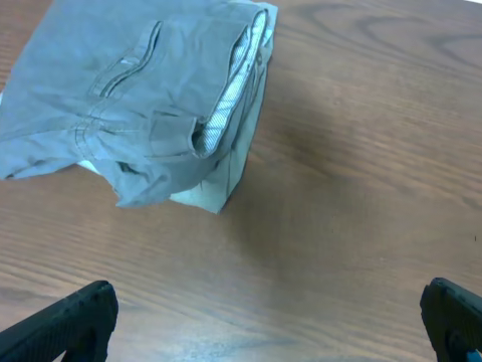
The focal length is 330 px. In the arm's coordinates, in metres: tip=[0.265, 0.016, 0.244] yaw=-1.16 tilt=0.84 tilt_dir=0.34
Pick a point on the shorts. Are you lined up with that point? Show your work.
Shorts: at (138, 101)
Spot straight below the gripper: (246, 309)
Offset right in the picture ≈ -0.117 m
Offset up in the picture ≈ 0.188 m
Picture right, in the arm's axes = (cos(yaw), sin(yaw)) = (cos(-1.16), sin(-1.16)) = (0.399, -0.917)
Picture up, in the arm's axes = (-sin(yaw), cos(yaw)) = (0.917, 0.399)
Move = offset right × picture right + offset up × picture up = -0.117 × (0.399, -0.917) + 0.188 × (0.917, 0.399) = (0.126, 0.182) m
New position = tip + move = (0.265, 0.016) + (0.126, 0.182) = (0.391, 0.198) m
Length of the move = √(0.126² + 0.182²) = 0.221 m
Lined up (within 0.02 m)? 0.221 ≥ 0.02, so no
